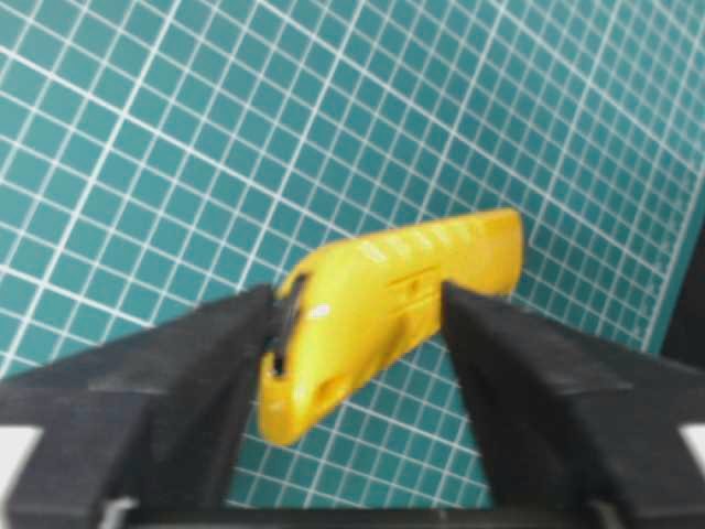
> Does the camera see point (644,223) at a greater distance than point (355,184)? Return a boolean.
true
> Depth to point (100,126), please. Tell me briefly.
Somewhere near 0.182 m.
> I need the depth offset of point (543,261) relative to point (477,308), please. Tell me briefly.
by 0.132 m
> Out of point (274,158) and point (682,212), which one is the farther away? Tell me briefly.
Point (682,212) is more distant.
> Q: distance between point (355,184) and point (543,261)? Tell me briefly.
The distance is about 0.084 m.
